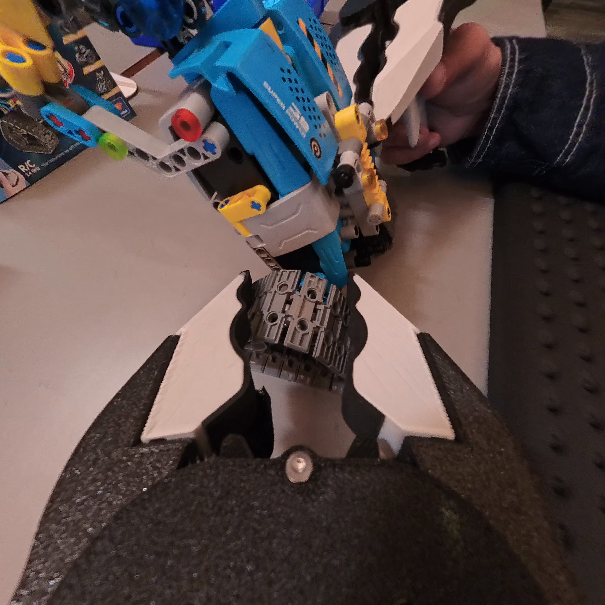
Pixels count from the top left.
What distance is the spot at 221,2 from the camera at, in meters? 0.306 m
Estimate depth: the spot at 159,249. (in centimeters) 22.8 cm
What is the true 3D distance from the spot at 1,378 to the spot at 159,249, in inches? 5.5 in
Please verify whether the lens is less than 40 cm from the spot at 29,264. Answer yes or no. Yes
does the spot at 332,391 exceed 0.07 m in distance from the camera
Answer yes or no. Yes
